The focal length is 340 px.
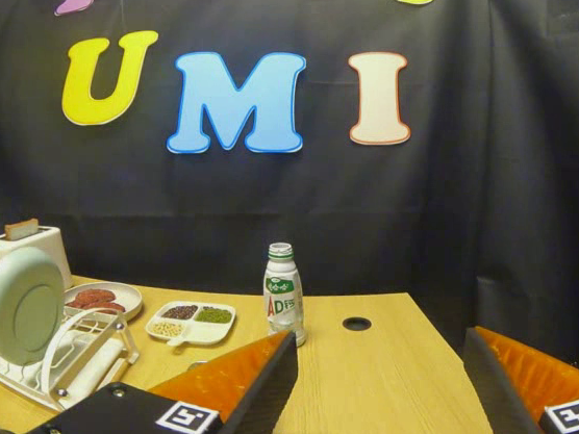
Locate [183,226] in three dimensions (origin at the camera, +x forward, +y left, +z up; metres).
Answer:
(0.889, 0.287, -0.030)

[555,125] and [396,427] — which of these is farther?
[555,125]

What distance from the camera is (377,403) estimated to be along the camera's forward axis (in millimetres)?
380

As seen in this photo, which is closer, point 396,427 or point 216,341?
point 396,427

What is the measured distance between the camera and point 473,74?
0.844 m

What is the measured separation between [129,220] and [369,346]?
70.8 cm

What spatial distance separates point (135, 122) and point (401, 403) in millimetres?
936

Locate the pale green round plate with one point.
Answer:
(21, 305)

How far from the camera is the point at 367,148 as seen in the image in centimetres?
89.6

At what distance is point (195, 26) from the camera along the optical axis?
82.7cm

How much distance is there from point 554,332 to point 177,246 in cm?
100.5

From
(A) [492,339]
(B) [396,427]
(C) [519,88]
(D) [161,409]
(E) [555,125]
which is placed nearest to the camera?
(D) [161,409]

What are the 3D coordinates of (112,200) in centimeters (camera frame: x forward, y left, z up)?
(86.5, 50.3, 4.4)

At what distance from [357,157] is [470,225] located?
0.402 m

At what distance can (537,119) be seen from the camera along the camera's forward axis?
0.676 meters

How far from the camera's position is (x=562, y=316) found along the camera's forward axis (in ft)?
1.942

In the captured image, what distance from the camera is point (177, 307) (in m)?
0.672

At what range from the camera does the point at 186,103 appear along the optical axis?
0.853 m
